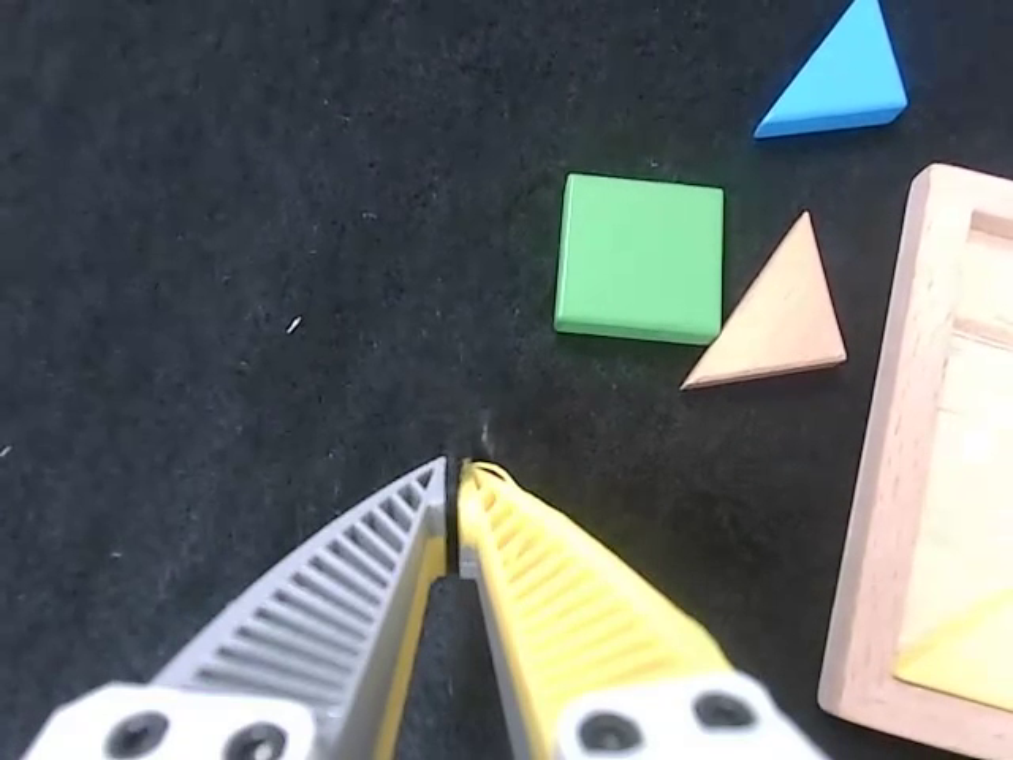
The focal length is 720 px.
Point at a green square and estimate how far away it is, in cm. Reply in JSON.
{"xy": [641, 258], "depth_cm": 15.4}
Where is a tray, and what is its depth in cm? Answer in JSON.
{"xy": [910, 477], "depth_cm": 14.4}
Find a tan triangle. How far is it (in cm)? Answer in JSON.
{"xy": [776, 322], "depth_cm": 15.3}
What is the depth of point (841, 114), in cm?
16.4
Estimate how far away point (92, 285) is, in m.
0.165
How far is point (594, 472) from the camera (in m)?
0.153
